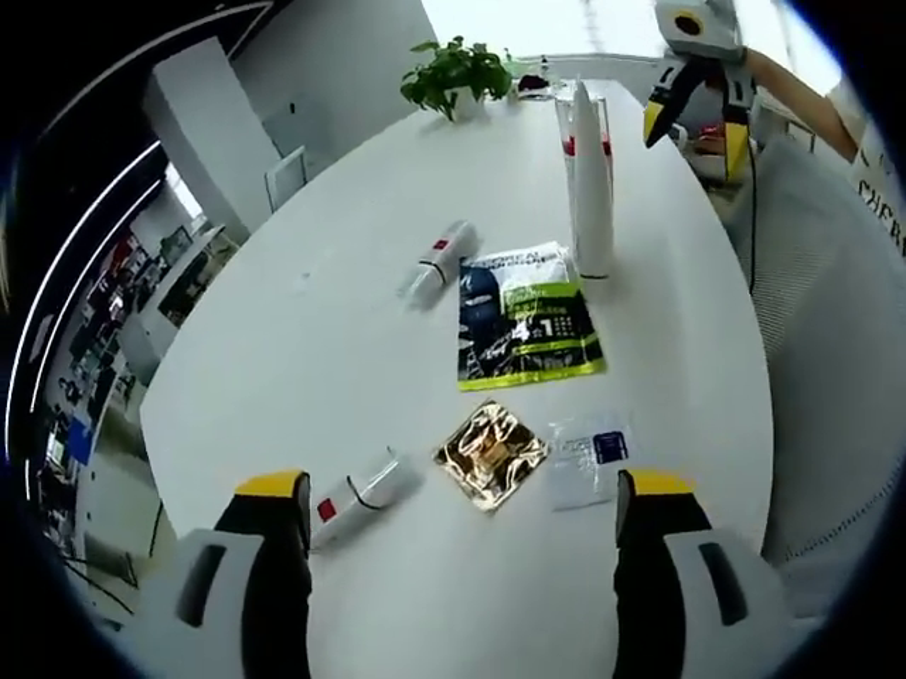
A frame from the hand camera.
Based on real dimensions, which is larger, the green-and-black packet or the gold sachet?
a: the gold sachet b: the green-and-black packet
b
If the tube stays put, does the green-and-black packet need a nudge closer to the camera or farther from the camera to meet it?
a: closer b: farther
a
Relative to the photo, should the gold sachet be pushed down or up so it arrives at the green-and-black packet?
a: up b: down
a
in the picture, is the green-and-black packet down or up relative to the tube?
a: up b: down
b
